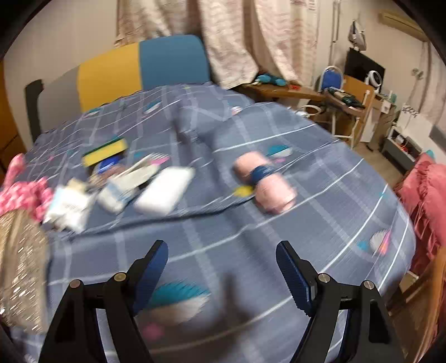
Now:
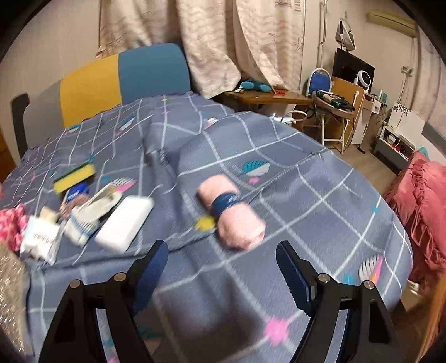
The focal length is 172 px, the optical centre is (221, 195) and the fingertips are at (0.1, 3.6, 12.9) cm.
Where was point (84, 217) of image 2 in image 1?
[121, 186]
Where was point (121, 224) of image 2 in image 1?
[162, 190]
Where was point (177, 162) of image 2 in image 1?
[212, 140]
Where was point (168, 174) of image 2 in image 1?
[201, 151]
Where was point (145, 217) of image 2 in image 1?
[187, 185]
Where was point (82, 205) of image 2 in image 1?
[120, 174]
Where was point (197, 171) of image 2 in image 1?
[231, 149]
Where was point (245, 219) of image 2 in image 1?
[279, 188]
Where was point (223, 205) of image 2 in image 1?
[259, 175]
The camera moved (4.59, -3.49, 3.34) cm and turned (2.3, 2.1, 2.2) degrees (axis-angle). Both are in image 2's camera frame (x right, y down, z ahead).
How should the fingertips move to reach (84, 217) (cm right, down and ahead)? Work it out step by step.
Same point in image 1: (121, 186)
Lens distortion: too large to triangulate
Depth: about 19.7 cm
Right of the camera: about -20.9 cm
Down from the camera: about 3.4 cm
Offset = (right, down, depth) - fingertips = (-20.9, 3.4, 19.7) - (0.1, 3.6, 12.9) = (-21.0, -0.2, 6.8) cm
Between the fingers? no
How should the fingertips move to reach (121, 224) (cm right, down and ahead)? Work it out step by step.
Same point in image 1: (162, 190)
Lens distortion: too large to triangulate
Depth: about 20.9 cm
Right of the camera: about -14.1 cm
Down from the camera: about 4.1 cm
Offset = (right, down, depth) - fingertips = (-14.1, 4.1, 20.9) - (0.1, 3.6, 12.9) = (-14.2, 0.5, 8.0) cm
Between the fingers? no
